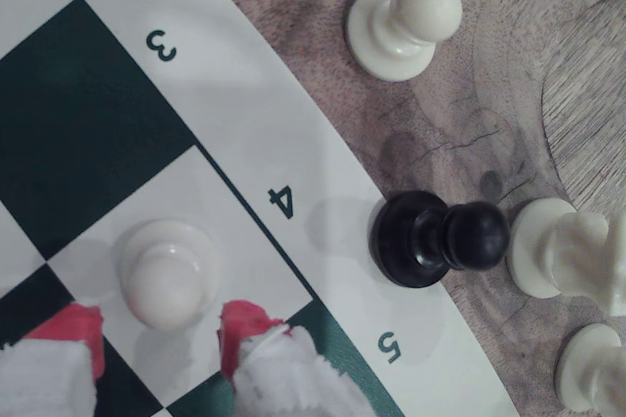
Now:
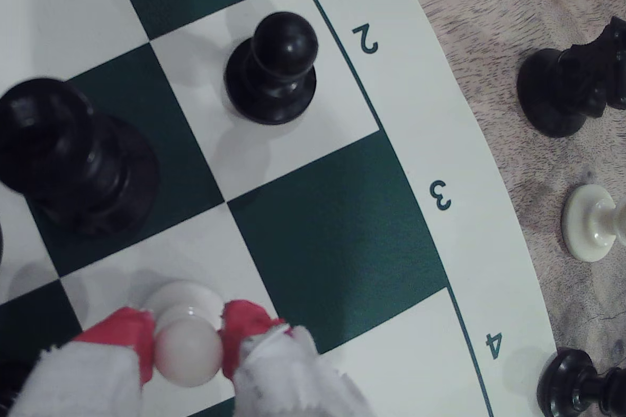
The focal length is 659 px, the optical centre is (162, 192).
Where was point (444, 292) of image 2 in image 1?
[196, 153]
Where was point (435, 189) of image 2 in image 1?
[153, 40]
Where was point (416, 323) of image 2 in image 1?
[166, 192]
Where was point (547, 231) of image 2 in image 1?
[327, 55]
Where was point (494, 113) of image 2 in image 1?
out of view
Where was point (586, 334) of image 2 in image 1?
[429, 171]
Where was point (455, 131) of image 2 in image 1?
out of view
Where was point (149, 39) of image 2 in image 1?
out of view
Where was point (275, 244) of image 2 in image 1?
out of view
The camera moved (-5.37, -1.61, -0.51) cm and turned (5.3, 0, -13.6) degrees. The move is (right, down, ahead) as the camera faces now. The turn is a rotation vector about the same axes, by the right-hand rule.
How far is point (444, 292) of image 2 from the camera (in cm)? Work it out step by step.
In image 1: (196, 153)
Lens distortion: too large to triangulate
Estimated depth ≈ 12.6 cm
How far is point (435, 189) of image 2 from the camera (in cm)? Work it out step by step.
In image 1: (153, 40)
Lens distortion: too large to triangulate
Estimated depth ≈ 12.8 cm
